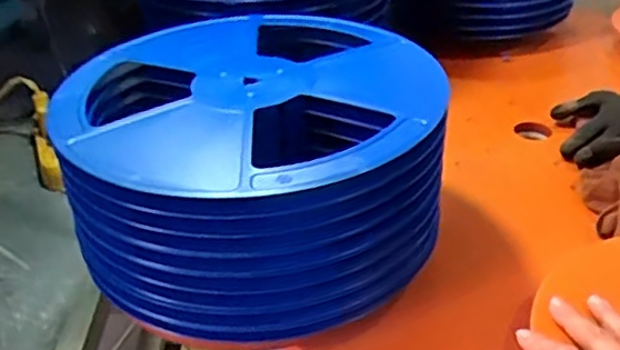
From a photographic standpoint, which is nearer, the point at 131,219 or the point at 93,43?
the point at 131,219

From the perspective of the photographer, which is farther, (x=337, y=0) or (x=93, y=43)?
(x=93, y=43)

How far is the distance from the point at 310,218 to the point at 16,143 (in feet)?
2.057

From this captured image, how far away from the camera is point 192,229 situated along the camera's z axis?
0.452 metres

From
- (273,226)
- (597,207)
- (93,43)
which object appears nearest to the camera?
(273,226)

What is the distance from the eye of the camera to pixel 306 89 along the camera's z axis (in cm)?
53.8

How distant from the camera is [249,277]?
1.546 feet

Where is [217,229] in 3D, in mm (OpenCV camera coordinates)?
(-61, 36, 448)

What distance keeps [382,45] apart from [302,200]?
0.746 feet

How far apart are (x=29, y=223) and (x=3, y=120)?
0.211 meters

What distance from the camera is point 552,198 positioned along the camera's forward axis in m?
0.713

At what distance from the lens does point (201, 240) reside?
45.6cm

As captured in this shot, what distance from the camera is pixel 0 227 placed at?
759mm

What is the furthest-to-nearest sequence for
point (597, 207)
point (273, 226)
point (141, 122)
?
point (597, 207) → point (141, 122) → point (273, 226)

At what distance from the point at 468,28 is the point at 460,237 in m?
0.426

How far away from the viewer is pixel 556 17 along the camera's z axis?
40.62 inches

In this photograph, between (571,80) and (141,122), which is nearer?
(141,122)

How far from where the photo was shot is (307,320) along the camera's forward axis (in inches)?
19.52

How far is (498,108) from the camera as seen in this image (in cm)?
88.8

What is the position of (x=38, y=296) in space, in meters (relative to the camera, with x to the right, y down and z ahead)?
(-0.270, 0.120, 0.674)

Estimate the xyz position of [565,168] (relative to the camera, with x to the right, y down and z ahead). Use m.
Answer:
(0.286, -0.007, 0.759)

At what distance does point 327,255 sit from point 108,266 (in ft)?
0.543

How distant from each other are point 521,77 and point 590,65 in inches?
5.46
